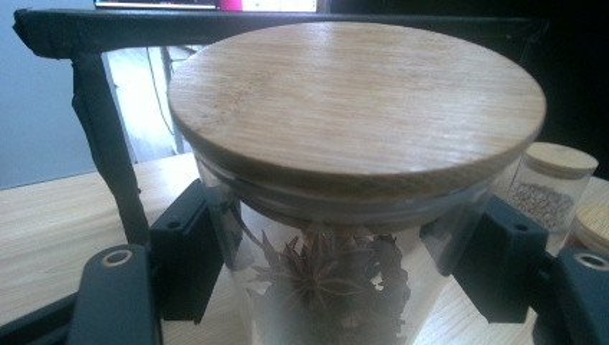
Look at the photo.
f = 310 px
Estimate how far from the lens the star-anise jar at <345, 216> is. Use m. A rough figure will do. 0.05 m
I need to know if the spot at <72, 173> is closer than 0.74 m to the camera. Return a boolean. false
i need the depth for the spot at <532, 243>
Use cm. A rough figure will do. 7 cm
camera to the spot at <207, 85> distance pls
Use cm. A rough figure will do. 7 cm
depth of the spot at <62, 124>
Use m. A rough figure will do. 1.50 m
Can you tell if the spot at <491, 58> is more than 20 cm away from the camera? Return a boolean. false
